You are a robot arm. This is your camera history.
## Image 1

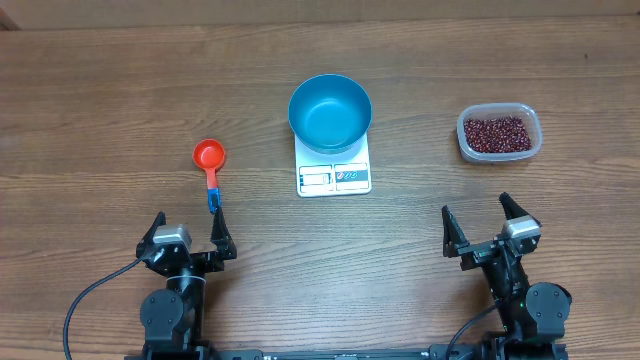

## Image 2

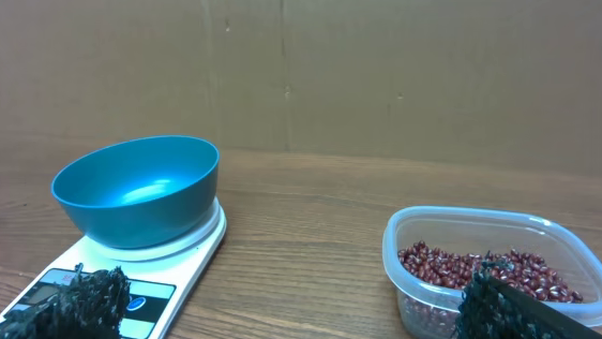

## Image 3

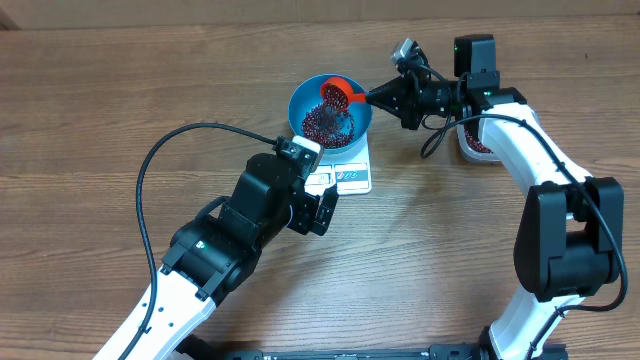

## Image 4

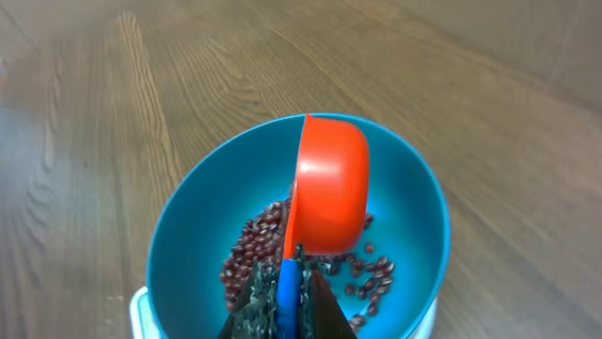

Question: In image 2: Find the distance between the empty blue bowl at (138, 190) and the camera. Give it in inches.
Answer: 17.2 inches

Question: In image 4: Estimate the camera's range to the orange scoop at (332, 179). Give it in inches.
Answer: 5.1 inches

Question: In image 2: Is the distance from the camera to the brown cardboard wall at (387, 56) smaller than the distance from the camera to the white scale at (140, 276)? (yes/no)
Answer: no

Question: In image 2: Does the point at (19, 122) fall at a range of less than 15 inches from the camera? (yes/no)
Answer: no

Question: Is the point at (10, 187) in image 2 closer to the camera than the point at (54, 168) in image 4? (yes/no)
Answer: no

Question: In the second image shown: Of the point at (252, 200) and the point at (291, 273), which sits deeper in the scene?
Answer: the point at (252, 200)

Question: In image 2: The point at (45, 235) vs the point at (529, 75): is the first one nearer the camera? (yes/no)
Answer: yes

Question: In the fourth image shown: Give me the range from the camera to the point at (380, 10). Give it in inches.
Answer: 20.3 inches

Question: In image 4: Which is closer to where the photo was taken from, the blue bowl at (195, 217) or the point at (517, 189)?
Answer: the blue bowl at (195, 217)

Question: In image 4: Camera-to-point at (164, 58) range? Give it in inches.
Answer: 22.9 inches

